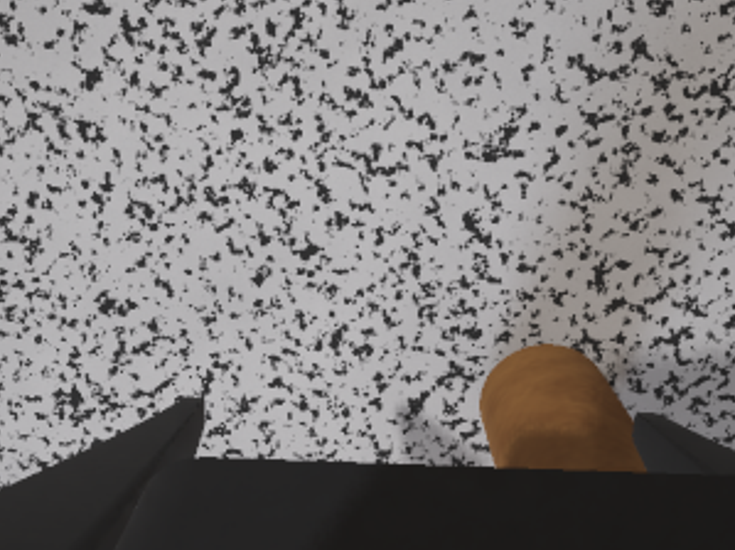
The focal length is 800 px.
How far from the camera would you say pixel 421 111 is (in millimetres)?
218

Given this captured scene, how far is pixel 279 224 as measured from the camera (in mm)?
227

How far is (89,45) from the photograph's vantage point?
0.213 metres

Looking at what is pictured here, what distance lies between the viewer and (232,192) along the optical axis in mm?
225

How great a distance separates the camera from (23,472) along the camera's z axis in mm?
251

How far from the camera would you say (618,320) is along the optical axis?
235 millimetres

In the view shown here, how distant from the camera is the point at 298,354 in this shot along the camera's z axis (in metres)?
0.239

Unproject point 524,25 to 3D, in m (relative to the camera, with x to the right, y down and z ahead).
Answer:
(0.041, -0.065, 0.212)

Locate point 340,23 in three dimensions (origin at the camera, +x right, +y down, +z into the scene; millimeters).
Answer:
(-7, -66, 211)

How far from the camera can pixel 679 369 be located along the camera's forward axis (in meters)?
0.240

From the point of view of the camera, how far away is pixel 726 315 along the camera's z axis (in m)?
0.235

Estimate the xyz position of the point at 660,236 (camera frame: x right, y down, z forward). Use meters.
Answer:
(0.081, -0.011, 0.228)

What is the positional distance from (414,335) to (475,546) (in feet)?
0.610
